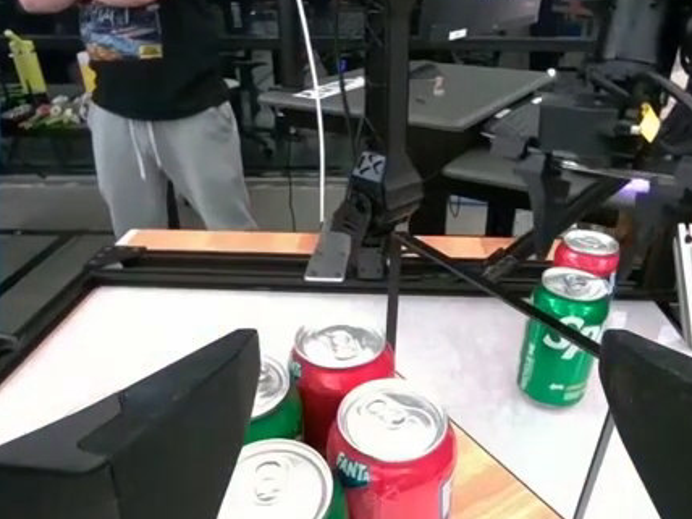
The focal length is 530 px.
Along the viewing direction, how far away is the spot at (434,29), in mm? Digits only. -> 804
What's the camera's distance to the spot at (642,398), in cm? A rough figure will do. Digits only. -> 9
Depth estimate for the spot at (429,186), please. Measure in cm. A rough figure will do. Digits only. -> 94
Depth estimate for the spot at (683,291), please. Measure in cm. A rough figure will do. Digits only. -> 58
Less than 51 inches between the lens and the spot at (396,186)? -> Yes.
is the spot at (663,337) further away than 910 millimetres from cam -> No.
